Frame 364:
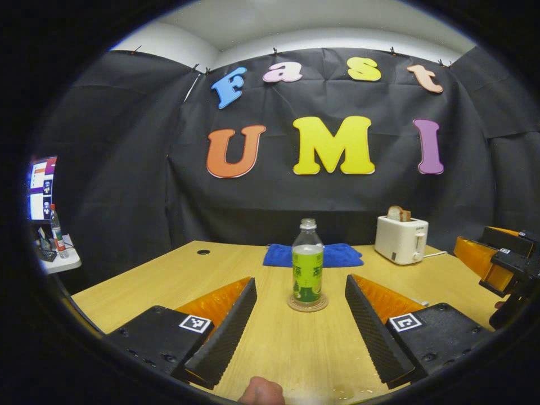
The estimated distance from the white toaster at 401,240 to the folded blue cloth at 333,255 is 22.2 cm.
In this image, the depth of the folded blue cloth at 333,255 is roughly 52.7 cm.
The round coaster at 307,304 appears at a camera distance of 29.0 cm.
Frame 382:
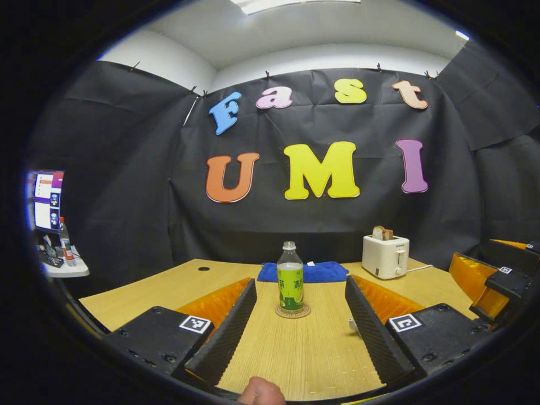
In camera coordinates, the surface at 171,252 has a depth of 87.0 cm.
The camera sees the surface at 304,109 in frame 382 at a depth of 84.0 cm.
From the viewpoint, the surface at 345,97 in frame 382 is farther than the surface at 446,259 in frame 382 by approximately 26.8 cm.
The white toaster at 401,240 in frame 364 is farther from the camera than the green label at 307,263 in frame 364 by 11.6 cm.
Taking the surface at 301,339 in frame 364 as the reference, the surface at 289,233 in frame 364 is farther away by 50.6 cm.
